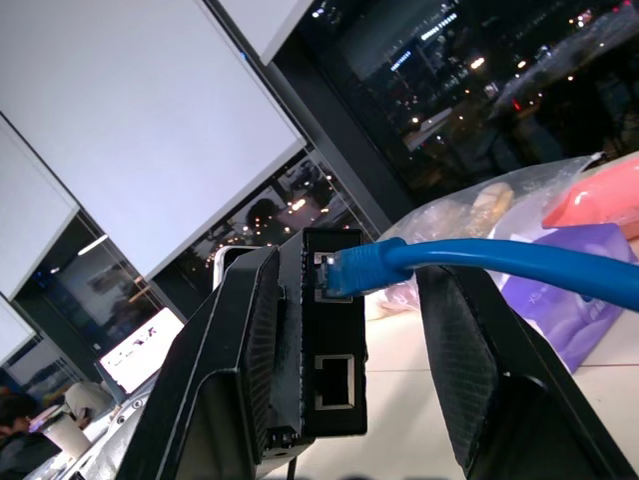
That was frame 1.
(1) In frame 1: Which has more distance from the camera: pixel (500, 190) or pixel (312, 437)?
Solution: pixel (500, 190)
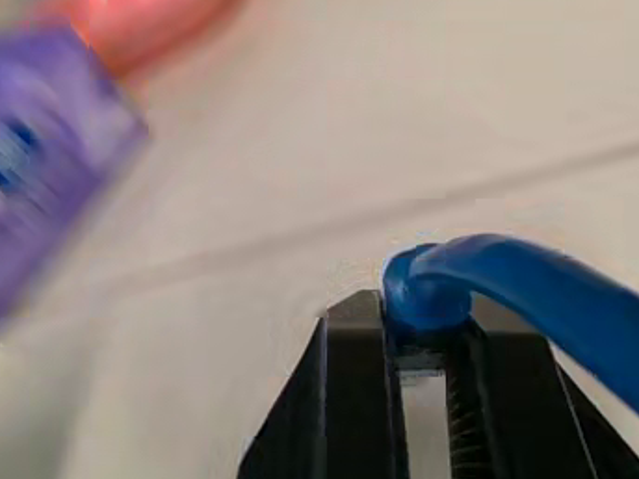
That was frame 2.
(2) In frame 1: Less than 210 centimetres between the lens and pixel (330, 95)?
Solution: yes
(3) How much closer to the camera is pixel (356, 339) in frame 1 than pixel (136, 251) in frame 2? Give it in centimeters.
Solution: 15.8 centimetres
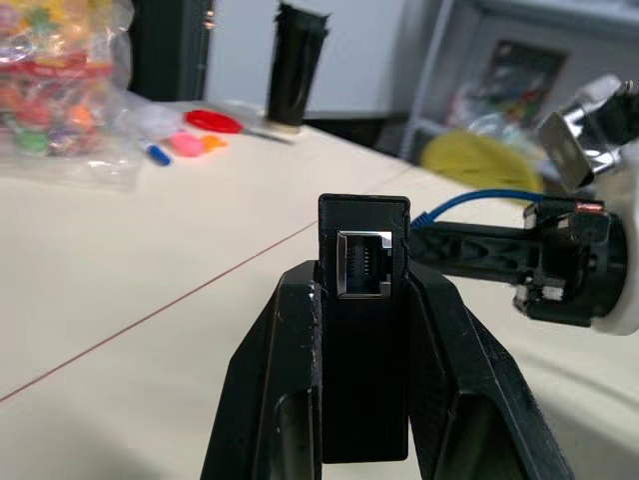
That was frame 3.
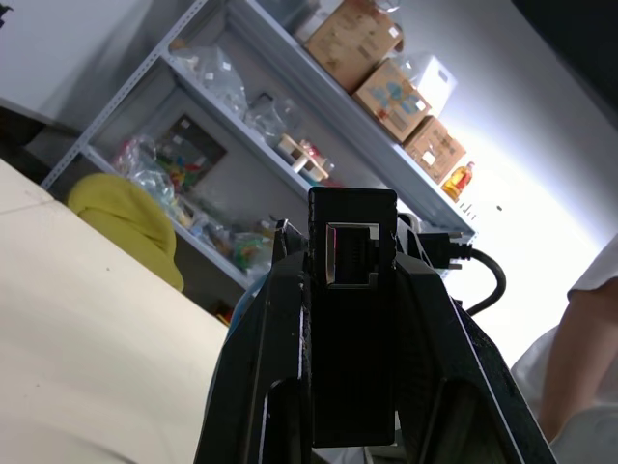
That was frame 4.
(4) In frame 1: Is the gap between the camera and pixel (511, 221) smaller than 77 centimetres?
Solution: yes
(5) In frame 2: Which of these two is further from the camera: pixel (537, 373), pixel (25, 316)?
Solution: pixel (25, 316)
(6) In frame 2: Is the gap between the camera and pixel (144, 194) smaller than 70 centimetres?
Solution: yes
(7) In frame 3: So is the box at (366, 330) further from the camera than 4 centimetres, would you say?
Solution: yes
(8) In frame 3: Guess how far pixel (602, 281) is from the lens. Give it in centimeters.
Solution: approx. 16.0 centimetres
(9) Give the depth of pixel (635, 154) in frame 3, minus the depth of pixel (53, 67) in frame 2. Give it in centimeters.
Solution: -14.5 centimetres
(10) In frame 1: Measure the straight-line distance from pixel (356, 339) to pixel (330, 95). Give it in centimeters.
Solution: approx. 103.1 centimetres
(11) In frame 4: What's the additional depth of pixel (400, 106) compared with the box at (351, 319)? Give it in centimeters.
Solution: approx. 135.8 centimetres
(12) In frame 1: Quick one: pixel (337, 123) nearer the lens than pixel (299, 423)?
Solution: no
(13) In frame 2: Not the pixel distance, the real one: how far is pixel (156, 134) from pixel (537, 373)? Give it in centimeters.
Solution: approx. 25.8 centimetres
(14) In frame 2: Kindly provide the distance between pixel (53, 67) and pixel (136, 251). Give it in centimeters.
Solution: approx. 10.0 centimetres
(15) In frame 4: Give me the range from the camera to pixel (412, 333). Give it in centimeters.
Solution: approx. 7.0 centimetres
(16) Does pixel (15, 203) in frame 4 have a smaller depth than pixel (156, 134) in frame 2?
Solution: no
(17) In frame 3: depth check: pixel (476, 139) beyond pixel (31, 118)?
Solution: yes
